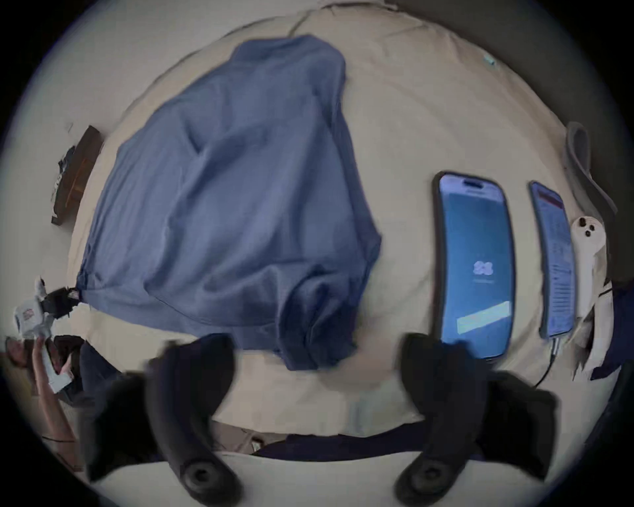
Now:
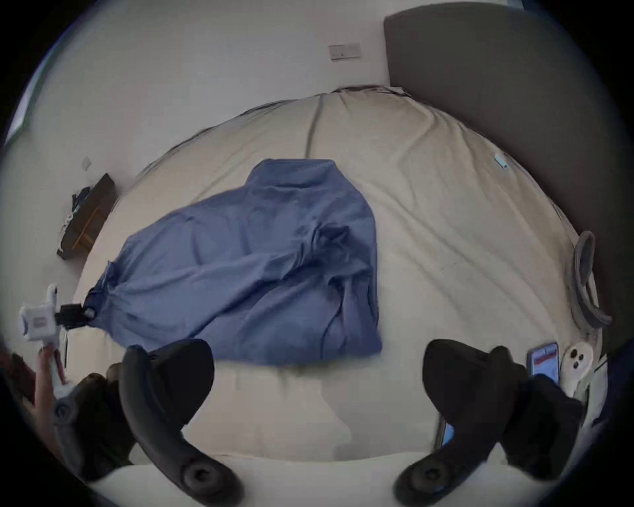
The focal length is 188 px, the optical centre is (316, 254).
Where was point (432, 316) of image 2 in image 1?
[406, 107]
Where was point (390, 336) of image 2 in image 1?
[361, 115]
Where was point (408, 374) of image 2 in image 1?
[386, 145]
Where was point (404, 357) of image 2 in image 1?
[378, 130]
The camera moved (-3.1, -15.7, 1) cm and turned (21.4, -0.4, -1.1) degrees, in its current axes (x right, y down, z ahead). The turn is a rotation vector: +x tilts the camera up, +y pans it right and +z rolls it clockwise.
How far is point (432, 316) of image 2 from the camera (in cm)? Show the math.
Match in image 1: (406, 107)
Lens distortion: too large to triangulate
Depth ≈ 17.4 cm
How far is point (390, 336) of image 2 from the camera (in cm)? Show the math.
Match in image 1: (361, 115)
Lens distortion: too large to triangulate
Depth ≈ 17.4 cm
